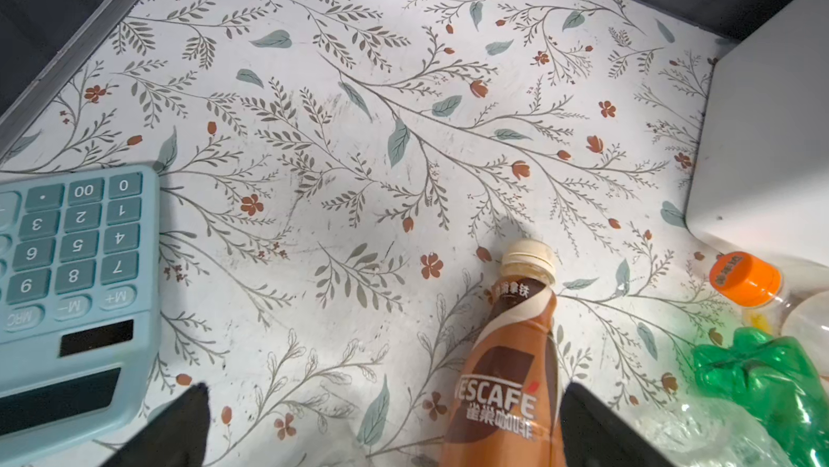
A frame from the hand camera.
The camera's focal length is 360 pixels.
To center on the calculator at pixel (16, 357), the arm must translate left.
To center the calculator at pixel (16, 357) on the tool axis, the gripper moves 17.7 cm left and 5.2 cm down.
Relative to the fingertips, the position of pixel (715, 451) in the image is lower.
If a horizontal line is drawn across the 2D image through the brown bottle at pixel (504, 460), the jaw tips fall above it.
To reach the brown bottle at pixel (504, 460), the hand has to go right.
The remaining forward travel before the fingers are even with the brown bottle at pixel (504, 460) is 3.4 cm.
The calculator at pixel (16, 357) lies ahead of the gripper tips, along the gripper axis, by 6.3 cm.
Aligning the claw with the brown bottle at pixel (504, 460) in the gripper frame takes 5.7 cm right and 8.4 cm down.
